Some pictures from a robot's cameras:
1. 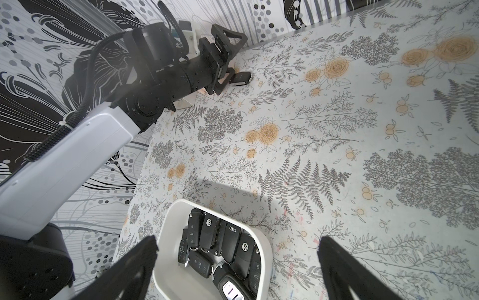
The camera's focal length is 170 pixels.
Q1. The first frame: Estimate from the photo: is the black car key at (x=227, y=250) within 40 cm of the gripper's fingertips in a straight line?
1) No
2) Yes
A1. 2

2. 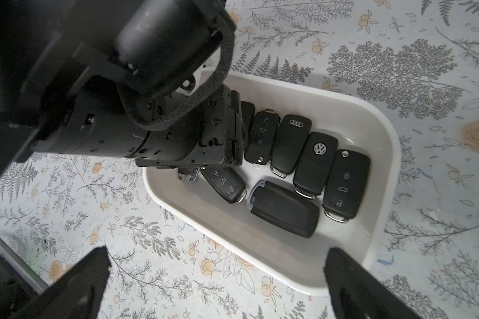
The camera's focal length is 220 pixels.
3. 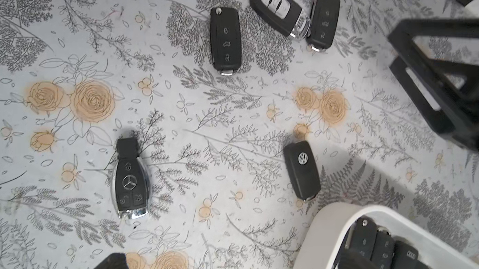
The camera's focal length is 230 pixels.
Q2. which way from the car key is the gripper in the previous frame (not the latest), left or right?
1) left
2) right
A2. 1

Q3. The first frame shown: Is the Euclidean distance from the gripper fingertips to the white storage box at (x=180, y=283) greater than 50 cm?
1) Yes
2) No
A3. 2

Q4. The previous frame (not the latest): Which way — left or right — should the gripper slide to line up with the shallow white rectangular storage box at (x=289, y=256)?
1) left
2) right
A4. 2

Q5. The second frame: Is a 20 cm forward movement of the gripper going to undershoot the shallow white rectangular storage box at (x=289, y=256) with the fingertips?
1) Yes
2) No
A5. 2

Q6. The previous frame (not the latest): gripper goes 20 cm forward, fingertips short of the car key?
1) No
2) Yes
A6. 1

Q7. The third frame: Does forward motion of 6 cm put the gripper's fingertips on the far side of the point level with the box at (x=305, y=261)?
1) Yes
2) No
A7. 2

